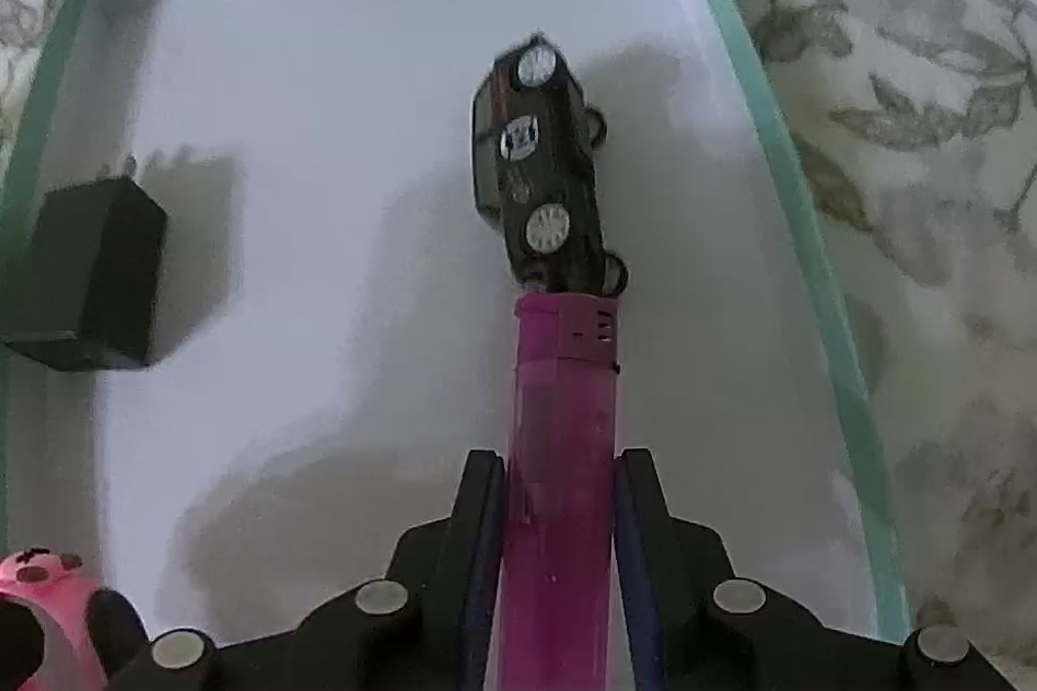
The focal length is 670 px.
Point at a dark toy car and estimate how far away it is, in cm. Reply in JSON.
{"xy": [539, 170], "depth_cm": 14.7}
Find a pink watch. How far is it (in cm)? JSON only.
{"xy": [42, 601], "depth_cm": 9.5}
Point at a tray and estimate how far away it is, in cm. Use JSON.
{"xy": [791, 186], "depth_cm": 15.1}
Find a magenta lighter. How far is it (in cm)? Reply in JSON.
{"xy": [558, 432], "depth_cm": 12.0}
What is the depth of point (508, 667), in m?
0.109
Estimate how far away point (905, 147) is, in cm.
18.3
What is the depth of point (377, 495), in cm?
15.6
